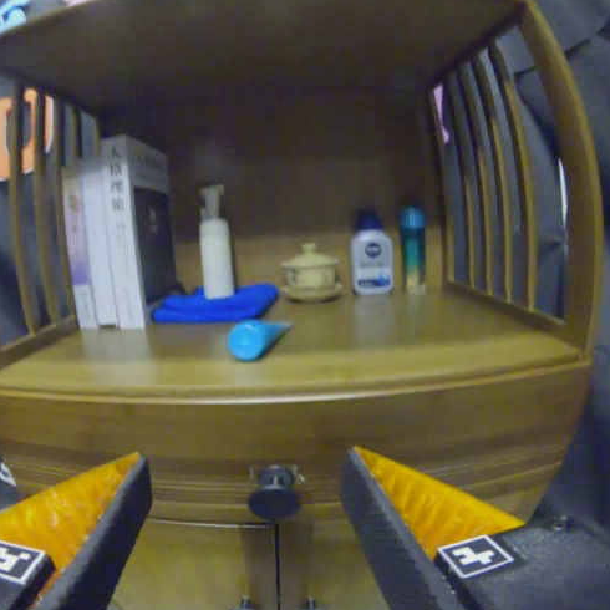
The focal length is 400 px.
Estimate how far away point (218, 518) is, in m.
0.294
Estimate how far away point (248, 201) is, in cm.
58.7
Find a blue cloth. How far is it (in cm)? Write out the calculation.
Pixel: (188, 309)
Edges: (155, 309), (274, 301)
Size in the image = √((274 - 155)² + (309 - 301)²) = 119 px
Physical size ≈ 15.3 cm
Depth = focal length × physical size / size in the image = 400 × 15.3 / 119 = 51.4 cm
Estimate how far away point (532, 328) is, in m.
0.321
